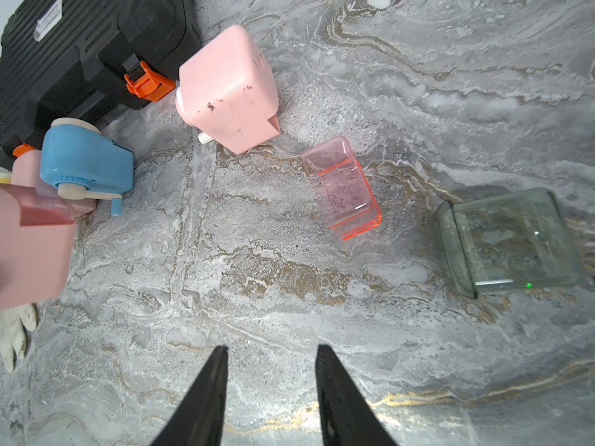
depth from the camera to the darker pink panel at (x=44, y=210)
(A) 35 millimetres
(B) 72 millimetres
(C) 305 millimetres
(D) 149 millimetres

(D) 149 millimetres

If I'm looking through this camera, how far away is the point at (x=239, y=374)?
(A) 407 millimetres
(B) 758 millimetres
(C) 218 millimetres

(C) 218 millimetres

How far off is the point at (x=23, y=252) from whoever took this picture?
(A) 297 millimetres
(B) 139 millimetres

(B) 139 millimetres

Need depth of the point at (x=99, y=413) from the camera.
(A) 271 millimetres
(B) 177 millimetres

(A) 271 millimetres

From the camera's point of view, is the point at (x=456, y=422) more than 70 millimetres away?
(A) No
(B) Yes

(B) Yes

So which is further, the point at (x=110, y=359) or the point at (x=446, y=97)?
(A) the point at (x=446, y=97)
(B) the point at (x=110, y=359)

(B) the point at (x=110, y=359)

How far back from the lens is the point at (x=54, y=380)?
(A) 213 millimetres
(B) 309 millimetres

(B) 309 millimetres

